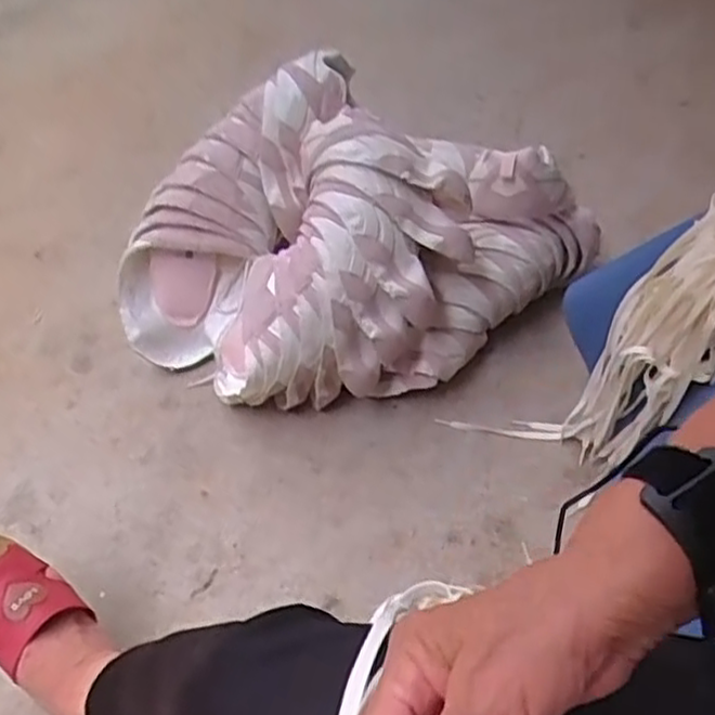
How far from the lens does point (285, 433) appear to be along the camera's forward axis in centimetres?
91.8

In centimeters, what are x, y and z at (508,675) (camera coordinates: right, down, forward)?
(5.1, 10.7, 25.6)

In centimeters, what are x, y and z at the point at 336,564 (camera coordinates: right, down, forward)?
(-2.2, 22.0, 81.0)

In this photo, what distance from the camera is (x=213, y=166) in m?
0.932

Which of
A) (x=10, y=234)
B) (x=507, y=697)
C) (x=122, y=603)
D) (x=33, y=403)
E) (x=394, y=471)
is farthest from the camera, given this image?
(x=10, y=234)

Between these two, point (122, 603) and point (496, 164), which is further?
point (496, 164)

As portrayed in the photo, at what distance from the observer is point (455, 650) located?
27.2 cm

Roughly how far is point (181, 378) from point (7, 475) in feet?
0.769

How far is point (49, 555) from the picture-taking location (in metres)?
0.839

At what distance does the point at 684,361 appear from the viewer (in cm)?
67.6

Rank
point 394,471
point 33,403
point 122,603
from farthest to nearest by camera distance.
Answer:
point 33,403 > point 394,471 > point 122,603

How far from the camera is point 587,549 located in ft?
0.910

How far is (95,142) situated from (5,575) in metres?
0.961

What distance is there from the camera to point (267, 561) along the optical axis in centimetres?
81.6

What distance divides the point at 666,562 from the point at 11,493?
31.90 inches

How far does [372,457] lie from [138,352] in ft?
1.116

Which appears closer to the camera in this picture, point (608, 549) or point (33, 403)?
point (608, 549)

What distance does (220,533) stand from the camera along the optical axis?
32.89 inches

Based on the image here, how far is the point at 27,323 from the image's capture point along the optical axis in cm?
106.0

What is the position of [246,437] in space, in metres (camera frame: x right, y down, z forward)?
(-0.133, 0.095, 0.913)

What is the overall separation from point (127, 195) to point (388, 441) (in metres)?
0.680

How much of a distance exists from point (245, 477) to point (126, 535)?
0.473 ft
